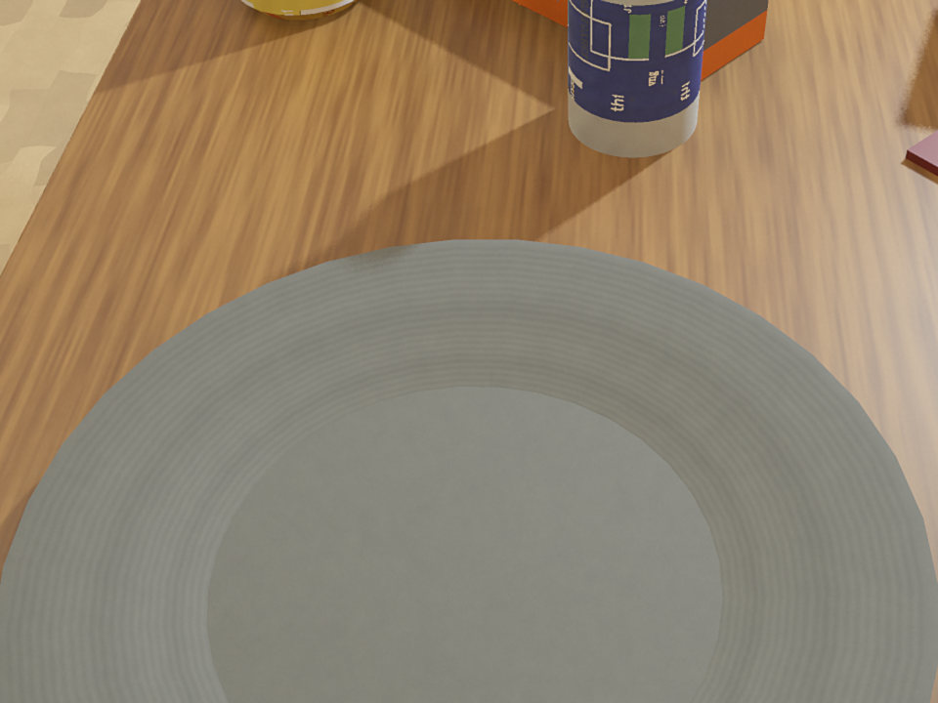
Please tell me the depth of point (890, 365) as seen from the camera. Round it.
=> 38 centimeters.
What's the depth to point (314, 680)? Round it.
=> 31 centimeters.
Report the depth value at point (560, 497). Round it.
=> 35 centimeters.
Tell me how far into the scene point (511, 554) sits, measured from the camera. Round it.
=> 33 centimeters.
